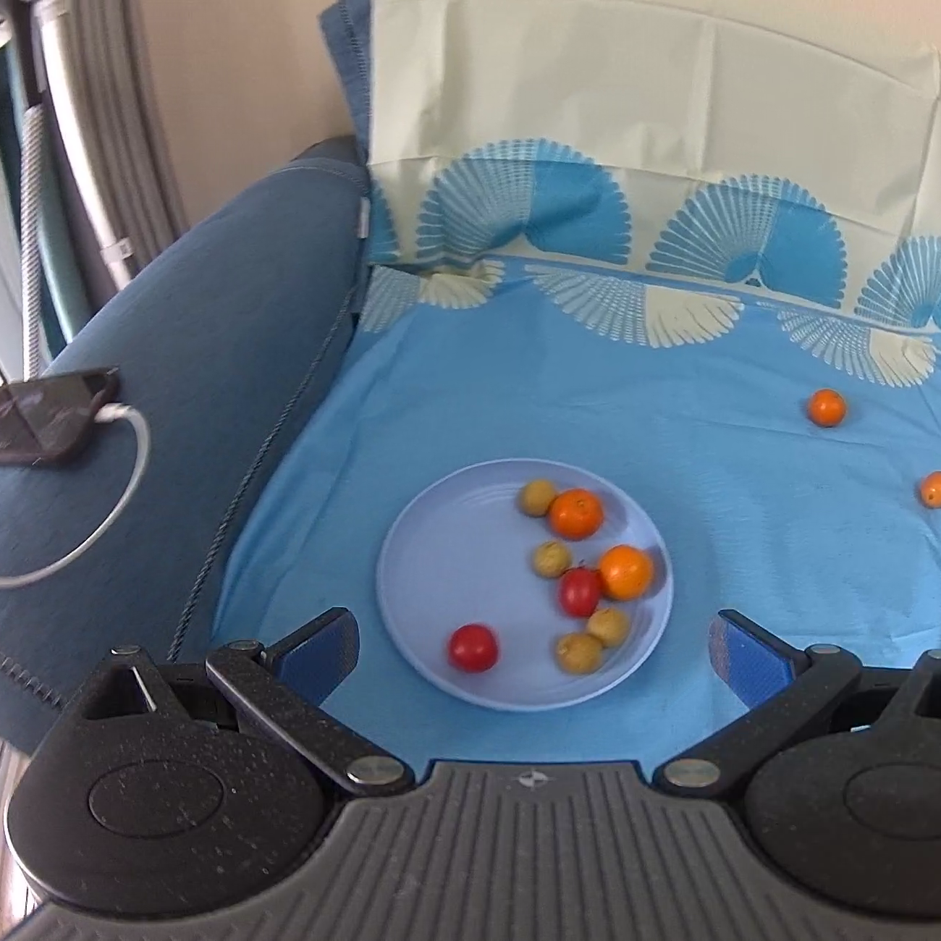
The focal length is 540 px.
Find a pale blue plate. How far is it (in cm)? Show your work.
Pixel: (423, 565)
Endpoints: (375, 585), (673, 585)
Span in the image = 673 − 375 = 298 px
Actual span ≈ 19.5 cm
Depth = focal length × actual span ÷ span in the image = 540 × 19.5 ÷ 298 = 35.3 cm
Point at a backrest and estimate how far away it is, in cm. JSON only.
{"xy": [661, 145], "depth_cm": 51.1}
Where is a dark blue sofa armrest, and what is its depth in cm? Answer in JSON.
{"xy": [191, 348], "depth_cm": 32.0}
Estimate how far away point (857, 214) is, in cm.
53.3
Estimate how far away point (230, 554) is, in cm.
35.0
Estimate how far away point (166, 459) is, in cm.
28.1
